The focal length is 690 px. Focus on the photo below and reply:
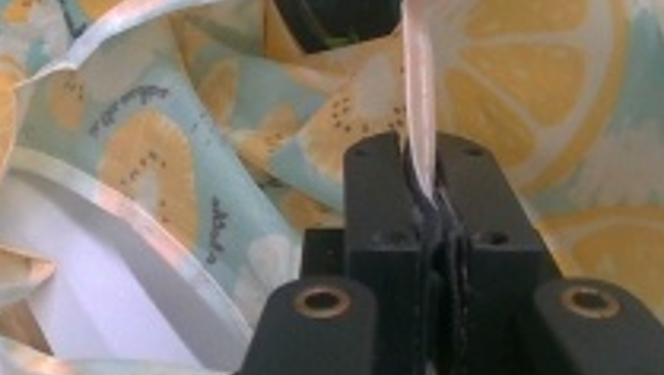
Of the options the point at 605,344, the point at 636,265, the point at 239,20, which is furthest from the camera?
the point at 239,20

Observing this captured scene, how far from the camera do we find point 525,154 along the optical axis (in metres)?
0.124

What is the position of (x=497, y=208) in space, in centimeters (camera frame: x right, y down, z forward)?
(2.1, 0.3, 8.6)

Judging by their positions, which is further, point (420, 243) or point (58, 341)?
point (58, 341)

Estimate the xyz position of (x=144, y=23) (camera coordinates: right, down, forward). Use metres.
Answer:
(-0.050, -0.044, 0.186)

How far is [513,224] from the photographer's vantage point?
83 millimetres

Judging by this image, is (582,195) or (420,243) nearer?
(420,243)

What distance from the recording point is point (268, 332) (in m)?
0.068

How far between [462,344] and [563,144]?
2.03 inches

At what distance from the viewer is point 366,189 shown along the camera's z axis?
0.094m

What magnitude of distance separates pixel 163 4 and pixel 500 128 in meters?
0.099

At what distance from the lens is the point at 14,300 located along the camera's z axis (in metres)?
0.202

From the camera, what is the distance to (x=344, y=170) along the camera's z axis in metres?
0.103

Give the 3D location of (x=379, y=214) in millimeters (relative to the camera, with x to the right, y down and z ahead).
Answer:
(6, 3, 88)

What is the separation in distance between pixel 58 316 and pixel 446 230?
0.148 meters

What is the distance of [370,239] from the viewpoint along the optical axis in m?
0.082

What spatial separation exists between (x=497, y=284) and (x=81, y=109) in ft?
0.499

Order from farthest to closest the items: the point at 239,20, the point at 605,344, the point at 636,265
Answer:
1. the point at 239,20
2. the point at 636,265
3. the point at 605,344

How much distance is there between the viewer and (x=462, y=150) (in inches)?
4.31

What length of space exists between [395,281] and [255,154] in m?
0.109

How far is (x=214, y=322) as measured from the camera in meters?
0.182

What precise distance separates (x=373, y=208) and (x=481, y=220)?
0.046 feet

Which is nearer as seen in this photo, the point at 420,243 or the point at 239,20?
the point at 420,243
